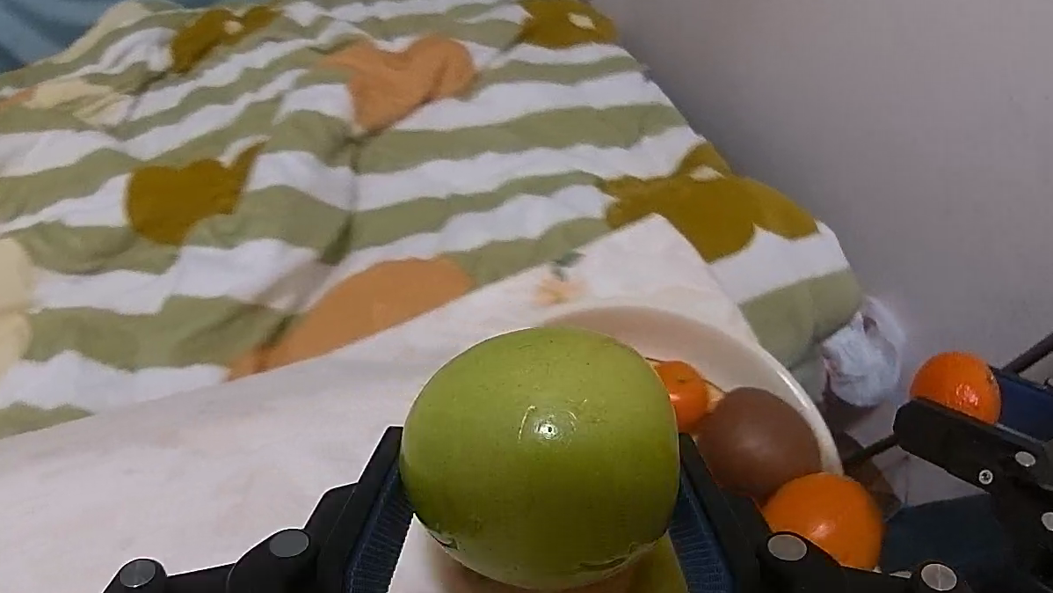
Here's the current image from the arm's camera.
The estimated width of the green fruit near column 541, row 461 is 4.9 cm.
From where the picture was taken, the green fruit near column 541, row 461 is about 8.2 cm away.
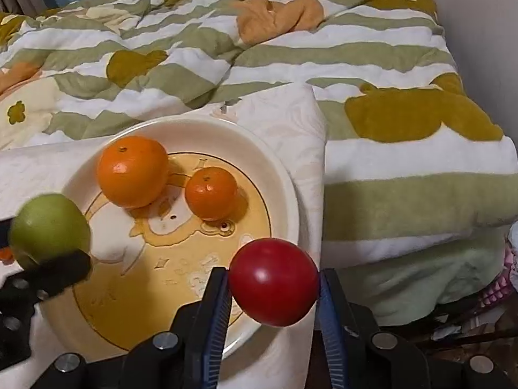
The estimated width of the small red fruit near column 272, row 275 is 3.3 cm.
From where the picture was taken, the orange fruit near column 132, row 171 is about 21.7 cm away.
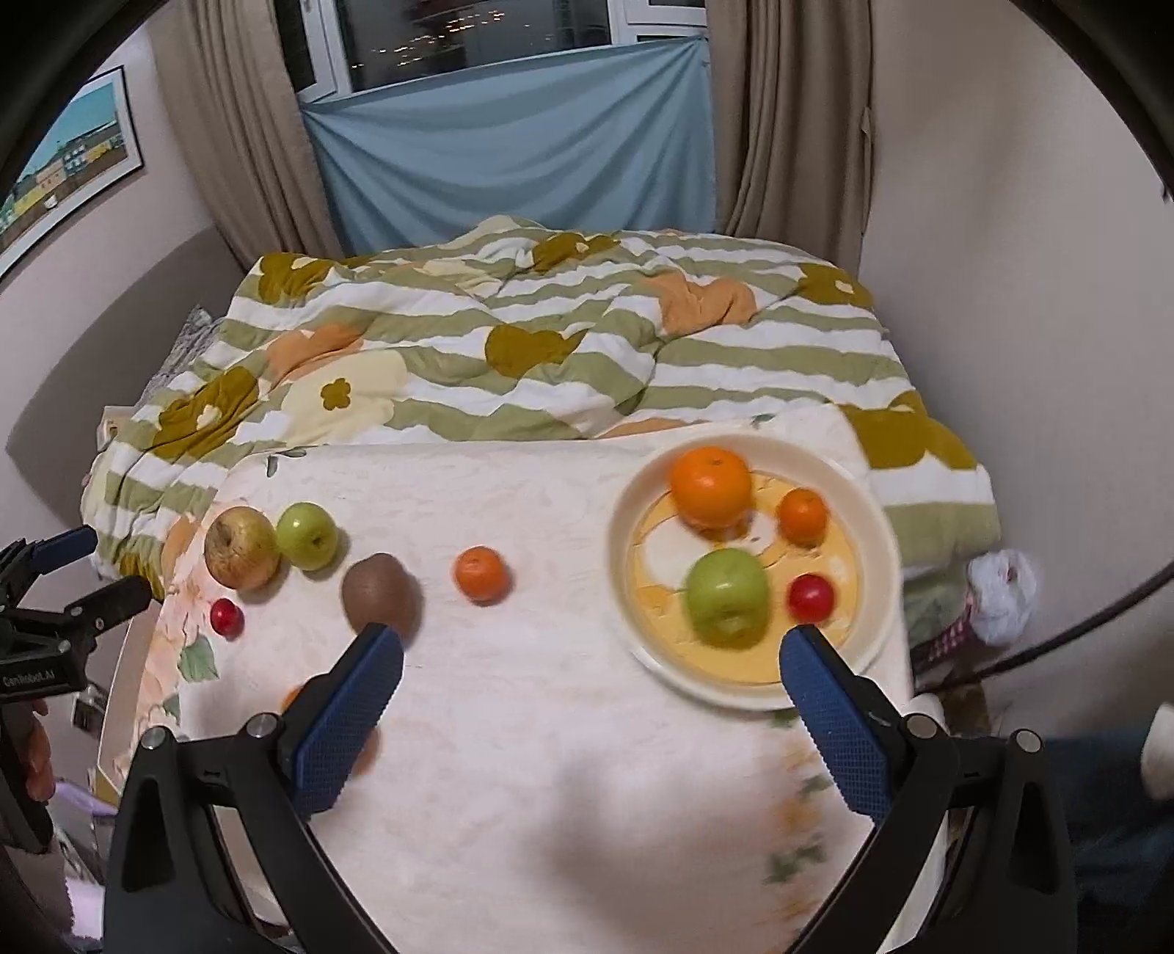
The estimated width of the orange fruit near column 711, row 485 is 5.5 cm.
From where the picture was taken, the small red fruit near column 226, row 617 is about 27.8 cm away.
